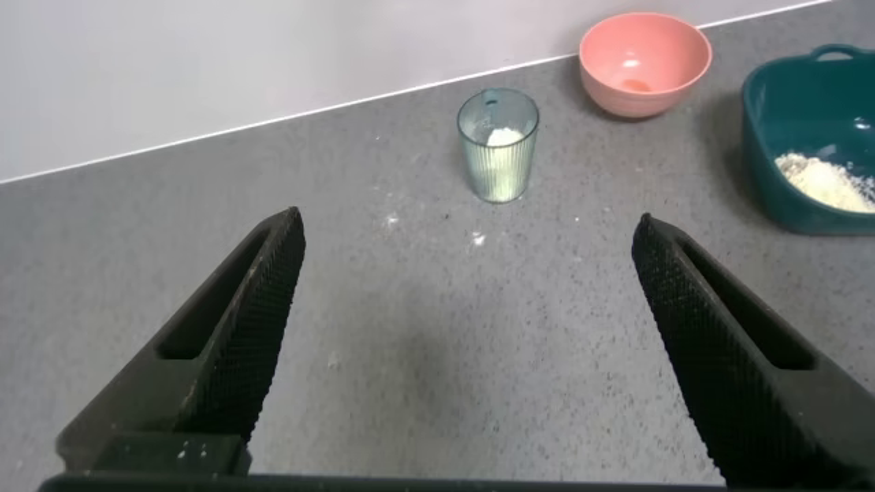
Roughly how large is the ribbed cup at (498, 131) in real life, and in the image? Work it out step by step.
Real size ≈ 12.6 cm
Edges: (498, 89), (498, 202)
Size in the image = 202 − 89 = 113 px
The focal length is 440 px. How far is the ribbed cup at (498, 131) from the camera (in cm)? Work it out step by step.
Distance from the camera = focal length × real size / size in the image = 440 × 12.6 / 113 = 49.1 cm
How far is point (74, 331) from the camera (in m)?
0.534
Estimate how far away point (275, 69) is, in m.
0.603
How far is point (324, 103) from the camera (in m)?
0.657
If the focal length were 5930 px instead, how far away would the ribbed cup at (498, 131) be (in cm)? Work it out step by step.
Distance from the camera = focal length × real size / size in the image = 5930 × 12.6 / 113 = 661.2 cm
